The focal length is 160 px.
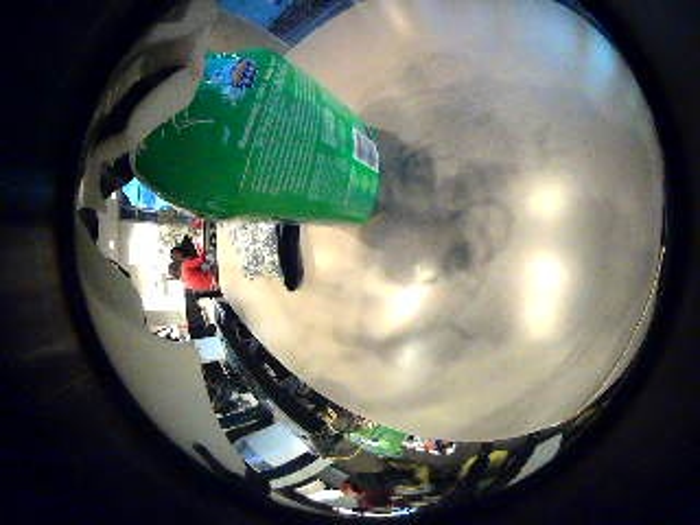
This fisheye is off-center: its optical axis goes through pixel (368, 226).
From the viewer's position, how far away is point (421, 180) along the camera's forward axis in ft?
0.464

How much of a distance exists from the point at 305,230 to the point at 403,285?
0.147 metres

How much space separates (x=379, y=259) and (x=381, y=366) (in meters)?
0.122

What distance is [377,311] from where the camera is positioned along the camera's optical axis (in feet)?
0.490

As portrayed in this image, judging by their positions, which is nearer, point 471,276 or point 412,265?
point 471,276

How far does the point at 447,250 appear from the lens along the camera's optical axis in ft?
0.411

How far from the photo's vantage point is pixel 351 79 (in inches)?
7.93

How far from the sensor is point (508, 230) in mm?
103

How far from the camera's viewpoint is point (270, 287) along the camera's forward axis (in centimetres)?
25.4

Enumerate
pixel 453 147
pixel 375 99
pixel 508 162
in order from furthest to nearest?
pixel 375 99
pixel 453 147
pixel 508 162

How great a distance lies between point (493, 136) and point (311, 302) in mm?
273

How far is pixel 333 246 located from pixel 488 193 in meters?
0.162

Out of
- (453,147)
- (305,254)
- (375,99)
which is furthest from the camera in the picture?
(305,254)

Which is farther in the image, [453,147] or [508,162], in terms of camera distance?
[453,147]

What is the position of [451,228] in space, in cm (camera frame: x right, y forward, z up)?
(6.3, 12.5, -0.8)

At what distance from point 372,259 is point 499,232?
0.114 meters

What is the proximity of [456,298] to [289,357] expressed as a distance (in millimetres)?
309

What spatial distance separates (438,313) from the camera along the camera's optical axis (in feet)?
0.400

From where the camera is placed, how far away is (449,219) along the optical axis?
0.127 meters

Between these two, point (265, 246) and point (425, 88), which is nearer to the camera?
point (425, 88)

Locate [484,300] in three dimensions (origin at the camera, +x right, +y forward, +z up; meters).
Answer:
(0.087, 0.106, -0.065)

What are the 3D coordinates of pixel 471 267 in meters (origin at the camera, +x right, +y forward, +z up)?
(0.076, 0.114, -0.039)

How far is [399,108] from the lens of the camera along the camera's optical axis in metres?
0.158
